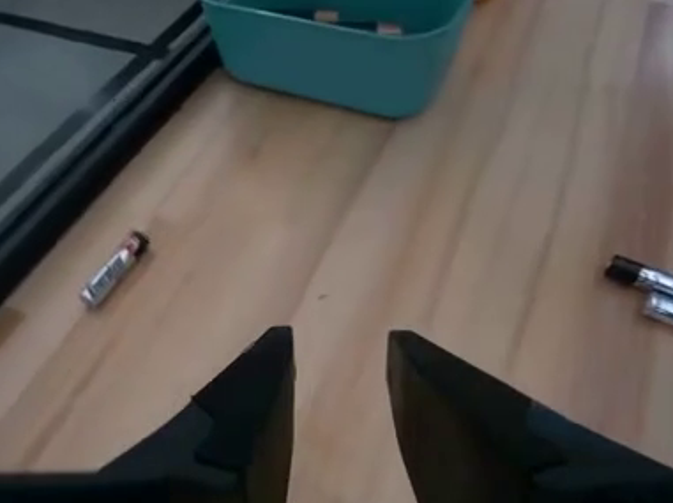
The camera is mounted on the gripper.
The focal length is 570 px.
**Question:** From the camera's angle, does the Duracell battery at [626, 272] head right if it's pushed at the small red-banded battery at [99, 285]?
**Answer:** No.

**Question:** If an object sitting exactly at the photo's centre swapped places with the small red-banded battery at [99, 285], which way would the small red-banded battery at [99, 285] move, left or right?
**Answer:** Right.

